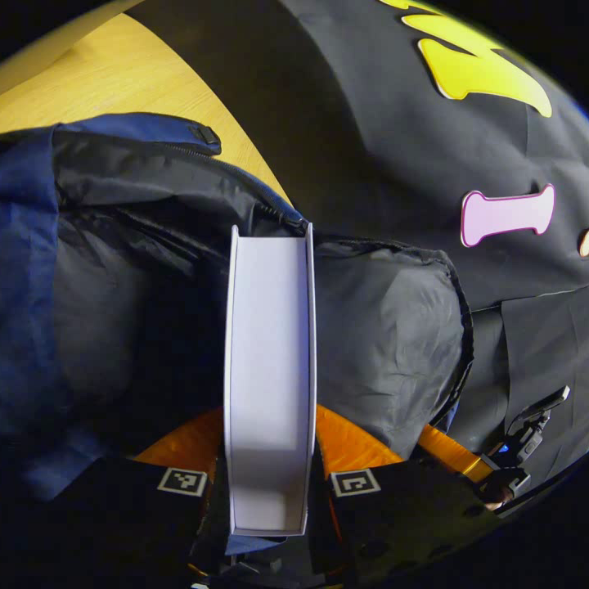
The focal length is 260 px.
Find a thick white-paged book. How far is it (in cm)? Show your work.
Pixel: (271, 321)
Edges: (225, 379), (315, 379)
Size in pixels = 315 - 225 = 90 px
Actual size ≈ 3.7 cm
Distance = focal length × actual size / size in pixels = 260 × 3.7 / 90 = 10.7 cm
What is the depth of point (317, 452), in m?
0.09
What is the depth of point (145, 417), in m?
0.13
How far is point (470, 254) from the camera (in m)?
0.48
